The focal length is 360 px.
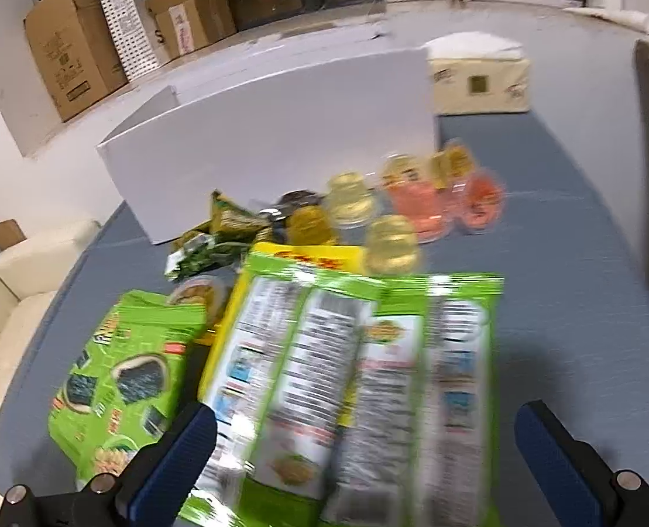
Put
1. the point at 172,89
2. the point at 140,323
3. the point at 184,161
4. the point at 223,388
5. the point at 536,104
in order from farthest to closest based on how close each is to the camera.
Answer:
the point at 536,104 → the point at 172,89 → the point at 184,161 → the point at 140,323 → the point at 223,388

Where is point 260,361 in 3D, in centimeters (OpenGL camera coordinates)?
(-3.2, -4.6, -16.7)

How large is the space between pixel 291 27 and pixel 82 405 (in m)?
0.649

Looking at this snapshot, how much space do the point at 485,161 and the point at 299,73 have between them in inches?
7.44

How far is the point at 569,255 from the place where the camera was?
206 mm

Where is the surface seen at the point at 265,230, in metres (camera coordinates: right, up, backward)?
(-0.043, 0.025, -0.262)

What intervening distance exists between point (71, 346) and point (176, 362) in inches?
7.16

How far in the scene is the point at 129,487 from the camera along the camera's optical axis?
0.063 metres

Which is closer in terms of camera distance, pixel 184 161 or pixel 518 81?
pixel 184 161

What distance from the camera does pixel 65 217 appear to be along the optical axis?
820mm

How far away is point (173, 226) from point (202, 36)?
28.95 inches

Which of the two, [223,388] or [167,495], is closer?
[167,495]

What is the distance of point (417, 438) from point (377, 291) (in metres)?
0.085

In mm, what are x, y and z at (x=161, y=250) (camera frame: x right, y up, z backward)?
(-161, 16, -329)

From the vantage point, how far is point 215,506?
0.425 feet

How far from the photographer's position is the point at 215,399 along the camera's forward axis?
157 millimetres

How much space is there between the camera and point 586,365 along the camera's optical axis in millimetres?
149

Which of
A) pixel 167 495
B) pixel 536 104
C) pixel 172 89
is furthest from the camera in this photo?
pixel 536 104

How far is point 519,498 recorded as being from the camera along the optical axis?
11.6cm

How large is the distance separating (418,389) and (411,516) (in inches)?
2.27

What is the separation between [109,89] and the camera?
74.6 centimetres

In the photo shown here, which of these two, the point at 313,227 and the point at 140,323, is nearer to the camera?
the point at 140,323

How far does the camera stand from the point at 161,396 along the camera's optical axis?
16.8cm
